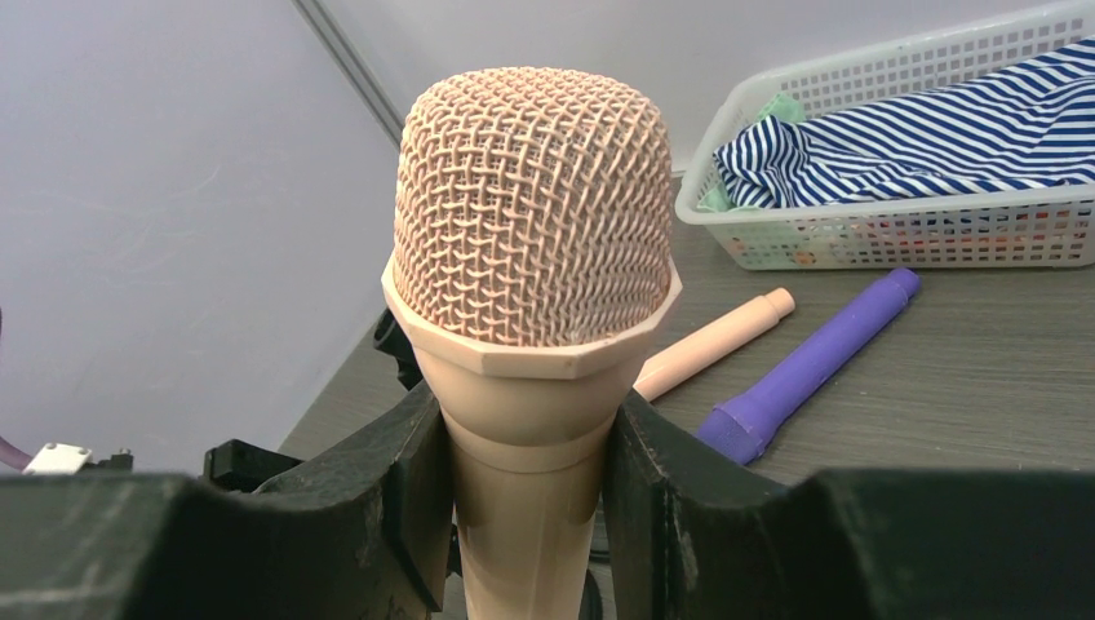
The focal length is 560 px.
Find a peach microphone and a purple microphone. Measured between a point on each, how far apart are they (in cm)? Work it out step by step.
Peach microphone: pixel (530, 278), depth ≈ 8.0 cm
Purple microphone: pixel (743, 423), depth ≈ 41.6 cm
Offset across the image ≈ 17.5 cm
Depth offset = 41.6 − 8.0 = 33.6 cm
Straight-line distance = √(offset across the image² + depth offset²) = √(17.5² + 33.6²) = 37.9 cm
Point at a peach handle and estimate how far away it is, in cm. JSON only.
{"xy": [754, 317], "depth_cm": 50.4}
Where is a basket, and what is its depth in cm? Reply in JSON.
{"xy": [1009, 229], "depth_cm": 40.3}
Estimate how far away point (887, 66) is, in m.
0.565
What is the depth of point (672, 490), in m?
0.073
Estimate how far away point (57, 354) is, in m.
0.643
